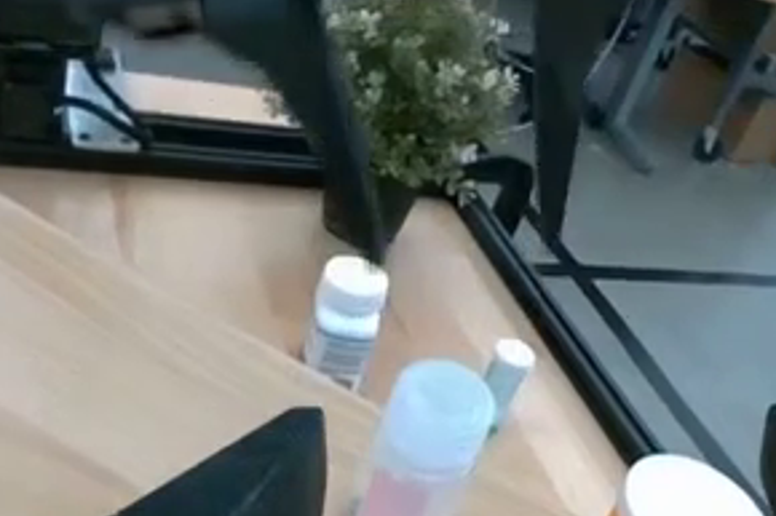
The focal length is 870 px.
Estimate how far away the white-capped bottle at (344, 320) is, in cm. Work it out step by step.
Physical size ≈ 4.0 cm
Edges: (314, 313), (379, 329)
Size in pixels = √((379 − 314)² + (329 − 313)²) = 67 px
Depth = focal length × physical size ÷ size in pixels = 870 × 4.0 ÷ 67 = 51.9 cm
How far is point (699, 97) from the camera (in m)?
3.655
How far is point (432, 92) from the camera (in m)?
0.581
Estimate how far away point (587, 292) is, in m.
2.431
